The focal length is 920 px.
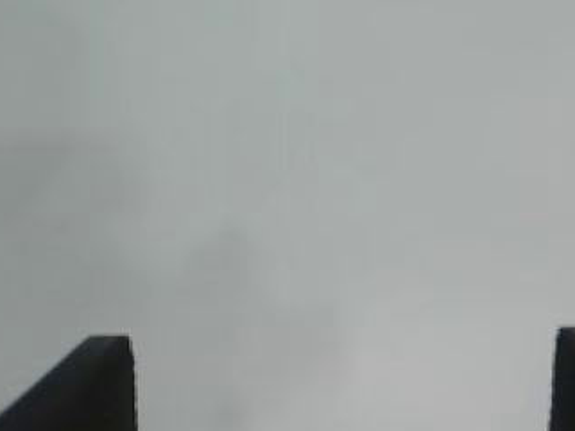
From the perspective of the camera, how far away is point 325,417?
0.363 m

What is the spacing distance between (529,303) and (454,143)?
0.093 m

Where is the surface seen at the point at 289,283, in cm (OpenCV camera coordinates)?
(0.1, 3.0, 40.1)

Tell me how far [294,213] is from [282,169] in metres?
0.028

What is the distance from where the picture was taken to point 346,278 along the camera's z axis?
0.402m

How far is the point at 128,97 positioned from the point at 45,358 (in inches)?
5.88

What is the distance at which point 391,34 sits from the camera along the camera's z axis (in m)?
0.492

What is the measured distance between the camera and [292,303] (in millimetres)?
395

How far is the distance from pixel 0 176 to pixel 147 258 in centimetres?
9.0

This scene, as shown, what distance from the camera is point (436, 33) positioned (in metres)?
0.490

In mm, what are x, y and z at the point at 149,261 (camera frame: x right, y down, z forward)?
(-61, 20, 412)

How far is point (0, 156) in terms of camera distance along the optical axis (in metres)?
0.453

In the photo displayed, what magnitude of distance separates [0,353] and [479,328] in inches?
7.77

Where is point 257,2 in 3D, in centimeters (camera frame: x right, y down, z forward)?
(-1.7, -12.1, 51.4)

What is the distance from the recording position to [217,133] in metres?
0.456

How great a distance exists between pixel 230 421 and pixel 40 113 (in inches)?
7.78

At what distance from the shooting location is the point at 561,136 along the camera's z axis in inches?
17.39

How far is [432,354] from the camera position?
1.237 feet

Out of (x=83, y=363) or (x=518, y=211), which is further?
(x=518, y=211)

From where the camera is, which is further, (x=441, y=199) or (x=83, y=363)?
(x=441, y=199)

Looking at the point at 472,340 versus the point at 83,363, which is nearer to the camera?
the point at 83,363
